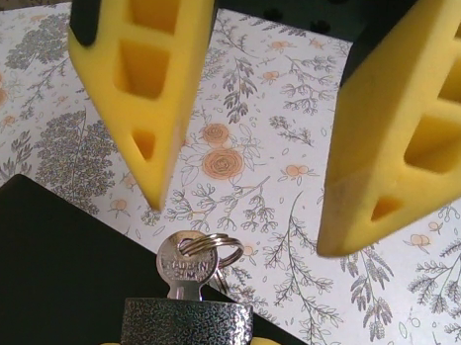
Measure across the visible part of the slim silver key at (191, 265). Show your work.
Physical span ≈ 1.6 cm
Edges: (157, 265), (217, 265)
Span in the image = 217 − 157 = 60 px
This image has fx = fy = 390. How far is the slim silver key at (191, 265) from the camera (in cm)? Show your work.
Depth = focal length × physical span ÷ span in the image = 390 × 1.6 ÷ 60 = 10.4 cm
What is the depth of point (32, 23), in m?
0.560
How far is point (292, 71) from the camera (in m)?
0.428
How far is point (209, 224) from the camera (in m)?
0.334
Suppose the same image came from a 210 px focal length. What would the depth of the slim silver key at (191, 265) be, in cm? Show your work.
Depth = focal length × physical span ÷ span in the image = 210 × 1.6 ÷ 60 = 5.6 cm
